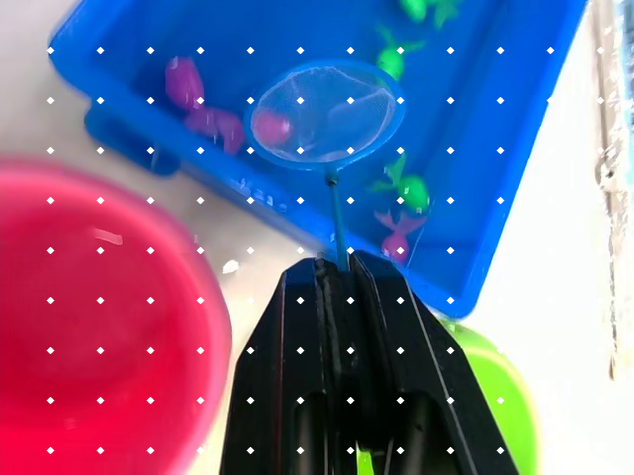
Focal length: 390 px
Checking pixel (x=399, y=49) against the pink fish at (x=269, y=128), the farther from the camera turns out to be pixel (x=399, y=49).
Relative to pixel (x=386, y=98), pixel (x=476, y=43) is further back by 10.3 cm.
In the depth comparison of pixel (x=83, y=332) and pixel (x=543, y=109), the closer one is pixel (x=83, y=332).
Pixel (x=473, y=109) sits 25.8 cm from the camera.
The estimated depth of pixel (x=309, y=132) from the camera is 17.4 cm.
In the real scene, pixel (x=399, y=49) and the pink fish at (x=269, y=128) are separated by 13.7 cm, point to point.
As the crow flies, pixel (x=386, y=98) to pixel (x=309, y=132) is 3.9 cm.
